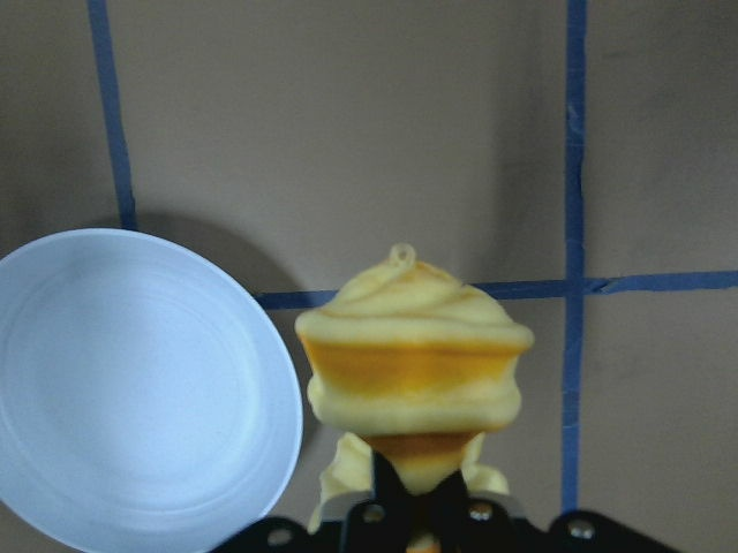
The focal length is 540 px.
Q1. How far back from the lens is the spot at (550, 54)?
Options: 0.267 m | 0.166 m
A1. 0.267 m

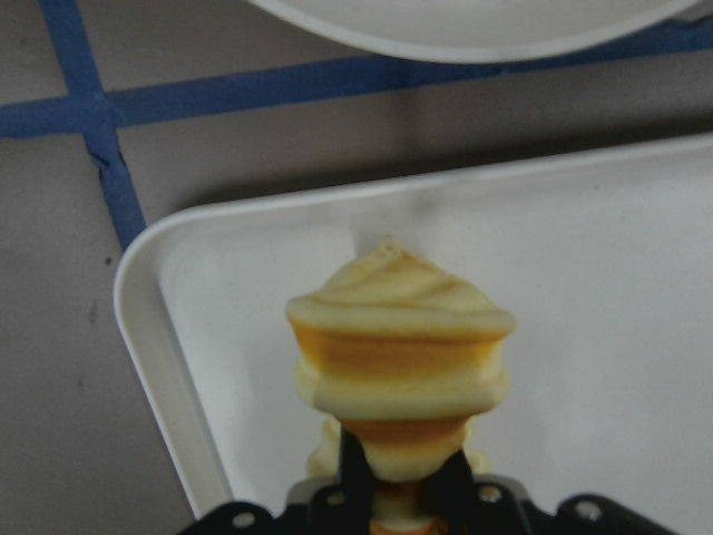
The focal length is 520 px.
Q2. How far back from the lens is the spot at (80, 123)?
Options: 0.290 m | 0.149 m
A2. 0.149 m

